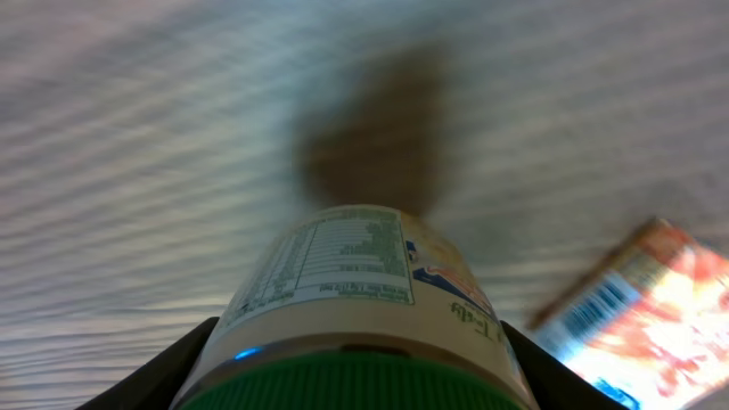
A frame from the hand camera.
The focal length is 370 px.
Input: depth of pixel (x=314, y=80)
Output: about 13.0 cm
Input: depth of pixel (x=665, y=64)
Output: about 12.3 cm
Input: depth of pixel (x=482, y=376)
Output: about 5.9 cm
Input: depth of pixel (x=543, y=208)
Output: about 14.5 cm
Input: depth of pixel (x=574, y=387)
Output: about 6.1 cm
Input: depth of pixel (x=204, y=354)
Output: about 6.8 cm
